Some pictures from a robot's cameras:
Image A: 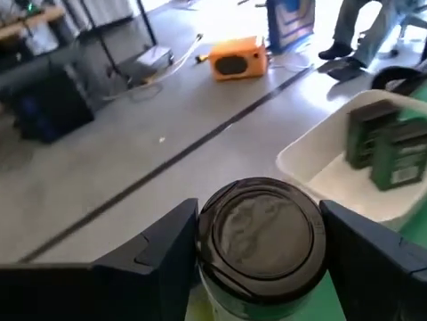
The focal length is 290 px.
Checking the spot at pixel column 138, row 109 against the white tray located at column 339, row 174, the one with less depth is the white tray located at column 339, row 174.
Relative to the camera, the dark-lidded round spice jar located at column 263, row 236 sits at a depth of nine centimetres.
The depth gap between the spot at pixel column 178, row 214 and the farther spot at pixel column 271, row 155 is one hundred seventy-seven centimetres.
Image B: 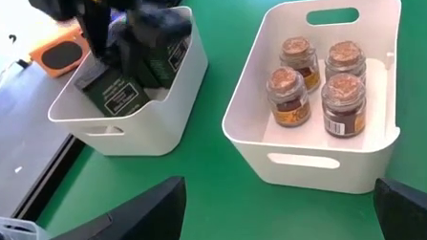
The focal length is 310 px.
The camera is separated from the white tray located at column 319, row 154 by twenty-two centimetres.
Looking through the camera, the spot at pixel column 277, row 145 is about twenty-three centimetres away.
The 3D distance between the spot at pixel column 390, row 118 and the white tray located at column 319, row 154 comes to eight centimetres.
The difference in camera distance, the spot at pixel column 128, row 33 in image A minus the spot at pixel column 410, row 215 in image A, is three hundred eighty-six centimetres.
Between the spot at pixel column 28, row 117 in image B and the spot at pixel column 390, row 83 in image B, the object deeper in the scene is the spot at pixel column 28, row 117 in image B.
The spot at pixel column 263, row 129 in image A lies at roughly two hundred nine centimetres from the camera.
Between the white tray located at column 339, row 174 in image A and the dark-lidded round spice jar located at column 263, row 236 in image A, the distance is thirty-five centimetres.
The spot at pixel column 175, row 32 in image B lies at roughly thirty-three centimetres from the camera.
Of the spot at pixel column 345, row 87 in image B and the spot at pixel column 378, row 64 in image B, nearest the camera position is the spot at pixel column 345, row 87 in image B.
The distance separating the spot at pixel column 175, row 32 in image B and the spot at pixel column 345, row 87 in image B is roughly eighteen centimetres.
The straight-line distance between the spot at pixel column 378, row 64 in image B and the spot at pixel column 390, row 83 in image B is seven centimetres.
